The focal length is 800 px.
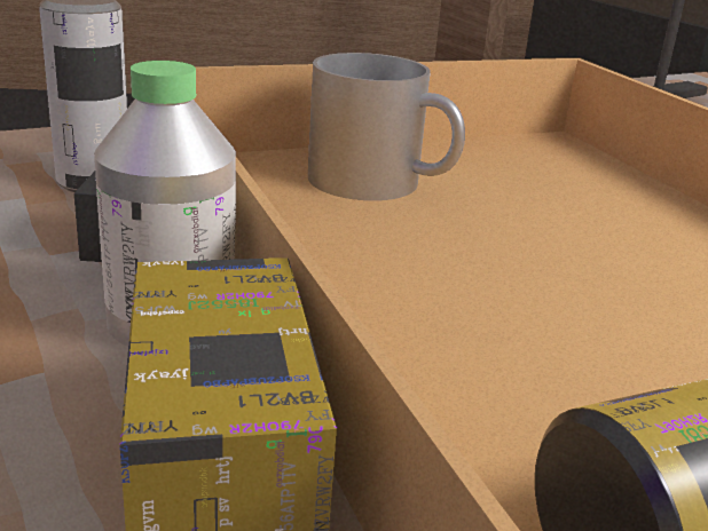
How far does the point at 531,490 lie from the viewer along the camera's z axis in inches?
13.12

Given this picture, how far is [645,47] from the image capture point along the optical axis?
7.499 ft

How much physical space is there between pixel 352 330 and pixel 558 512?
97 mm

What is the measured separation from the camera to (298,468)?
26.0cm

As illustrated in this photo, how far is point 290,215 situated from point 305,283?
22.5 cm

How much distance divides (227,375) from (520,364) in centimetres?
19.2

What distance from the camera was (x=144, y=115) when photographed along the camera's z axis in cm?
37.1

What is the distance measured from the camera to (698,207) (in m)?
0.63

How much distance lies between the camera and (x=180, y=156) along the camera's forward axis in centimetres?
36.9

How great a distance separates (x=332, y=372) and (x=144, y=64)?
0.574ft

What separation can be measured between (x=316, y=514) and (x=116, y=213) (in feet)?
0.60

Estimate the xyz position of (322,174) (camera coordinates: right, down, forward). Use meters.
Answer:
(-0.024, -0.069, 0.603)

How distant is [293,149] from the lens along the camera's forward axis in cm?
69.0

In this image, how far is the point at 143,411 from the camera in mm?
255

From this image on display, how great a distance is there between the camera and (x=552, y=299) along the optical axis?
1.579ft

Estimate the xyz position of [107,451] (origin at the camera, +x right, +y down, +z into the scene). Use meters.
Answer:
(-0.104, 0.078, 0.341)

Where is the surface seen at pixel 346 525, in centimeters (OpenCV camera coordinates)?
(-0.3, 10.1, 31.3)
